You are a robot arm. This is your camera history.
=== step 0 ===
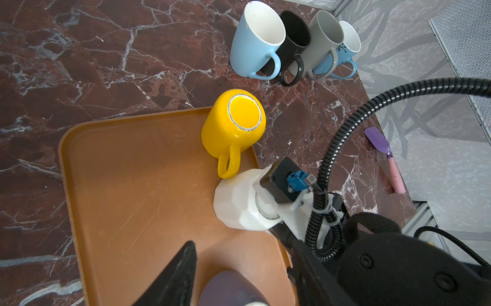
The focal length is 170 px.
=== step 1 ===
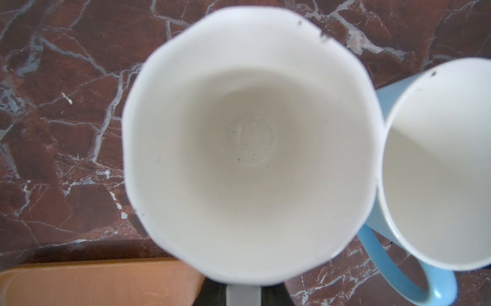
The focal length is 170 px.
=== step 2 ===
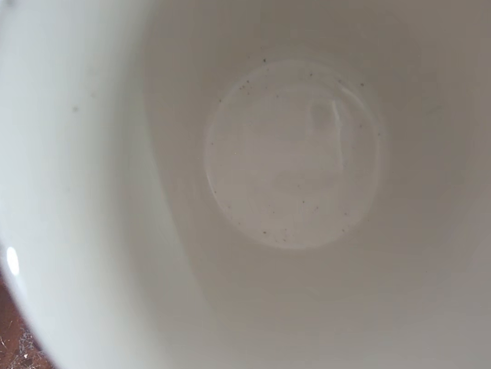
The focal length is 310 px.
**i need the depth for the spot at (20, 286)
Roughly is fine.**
The spot at (20, 286) sits about 52 millimeters away.

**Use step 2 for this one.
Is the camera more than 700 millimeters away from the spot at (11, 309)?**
No

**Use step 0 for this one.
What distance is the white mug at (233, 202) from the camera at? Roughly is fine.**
That's 224 millimeters.

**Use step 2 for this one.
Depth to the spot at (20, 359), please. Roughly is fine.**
It's 345 millimeters away.

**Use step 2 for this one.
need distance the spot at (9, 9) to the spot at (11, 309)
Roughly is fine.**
They're about 450 millimeters apart.

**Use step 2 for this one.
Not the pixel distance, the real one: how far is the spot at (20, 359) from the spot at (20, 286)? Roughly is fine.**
Roughly 409 millimeters.

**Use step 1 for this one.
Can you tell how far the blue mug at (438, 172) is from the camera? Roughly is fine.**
It's about 103 millimeters away.

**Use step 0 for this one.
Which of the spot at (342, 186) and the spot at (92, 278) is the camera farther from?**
The spot at (342, 186), by depth.

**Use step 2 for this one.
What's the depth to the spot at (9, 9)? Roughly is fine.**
The camera is 51 millimeters from the spot at (9, 9).

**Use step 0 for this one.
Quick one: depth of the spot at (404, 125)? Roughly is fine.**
587 millimeters from the camera.

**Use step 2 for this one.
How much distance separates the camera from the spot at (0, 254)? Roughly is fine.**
About 52 millimeters.

